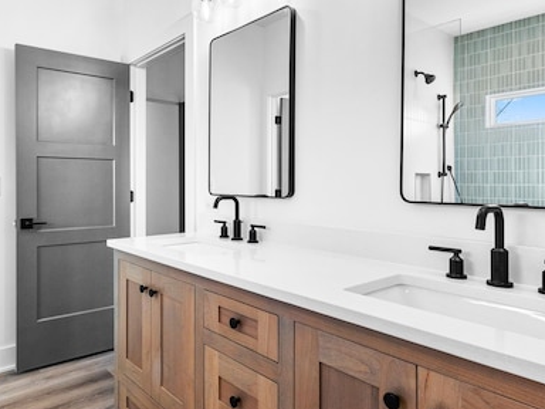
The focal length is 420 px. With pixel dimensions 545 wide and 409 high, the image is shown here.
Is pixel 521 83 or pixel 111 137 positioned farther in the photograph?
pixel 111 137

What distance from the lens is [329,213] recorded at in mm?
1676

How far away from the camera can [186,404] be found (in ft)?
4.66

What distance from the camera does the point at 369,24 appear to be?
1.51m

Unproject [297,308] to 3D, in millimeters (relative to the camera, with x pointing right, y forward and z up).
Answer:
(54, 1065, -256)

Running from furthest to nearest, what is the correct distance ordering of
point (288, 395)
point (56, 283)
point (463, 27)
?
point (56, 283), point (463, 27), point (288, 395)

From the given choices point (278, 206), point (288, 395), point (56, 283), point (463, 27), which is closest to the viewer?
point (288, 395)

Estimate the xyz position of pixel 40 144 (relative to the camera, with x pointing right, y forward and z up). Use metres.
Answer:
(-1.46, 2.42, 0.38)

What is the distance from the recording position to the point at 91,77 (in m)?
2.65

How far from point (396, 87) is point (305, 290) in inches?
31.1

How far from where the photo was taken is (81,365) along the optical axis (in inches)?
101

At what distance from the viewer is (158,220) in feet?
14.8

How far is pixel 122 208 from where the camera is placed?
9.30 ft

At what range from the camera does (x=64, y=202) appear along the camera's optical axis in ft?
8.40

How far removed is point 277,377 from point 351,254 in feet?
1.95

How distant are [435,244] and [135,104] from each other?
2.28m

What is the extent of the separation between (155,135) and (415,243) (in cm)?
364

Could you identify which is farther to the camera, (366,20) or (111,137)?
(111,137)

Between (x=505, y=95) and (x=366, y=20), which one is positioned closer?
(x=505, y=95)

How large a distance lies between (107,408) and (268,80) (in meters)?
1.83

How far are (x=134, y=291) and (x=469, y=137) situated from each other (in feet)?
4.39

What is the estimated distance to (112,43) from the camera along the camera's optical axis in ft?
9.47

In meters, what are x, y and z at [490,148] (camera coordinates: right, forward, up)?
(0.59, 1.27, 0.16)
